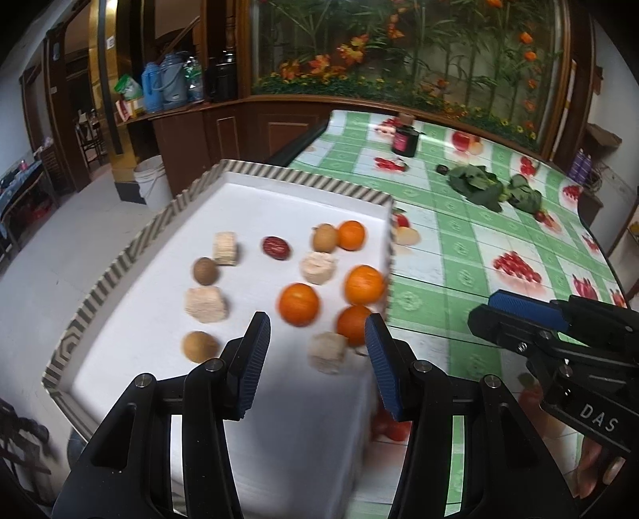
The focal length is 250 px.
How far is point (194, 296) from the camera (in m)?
0.166
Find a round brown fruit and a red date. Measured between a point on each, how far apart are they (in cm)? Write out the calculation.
Round brown fruit: pixel (324, 236), depth: about 22.8 cm
Red date: pixel (274, 246), depth: about 22.2 cm
Offset across the image: about 4.7 cm
Depth offset = 22.8 - 22.2 = 0.6 cm
Total distance = sqrt(offset across the image^2 + depth offset^2) = sqrt(4.7^2 + 0.6^2) = 4.7 cm
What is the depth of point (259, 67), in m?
1.034
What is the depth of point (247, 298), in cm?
19.8
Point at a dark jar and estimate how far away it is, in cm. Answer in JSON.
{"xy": [407, 137], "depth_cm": 43.3}
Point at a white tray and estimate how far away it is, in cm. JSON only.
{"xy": [296, 447], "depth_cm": 12.2}
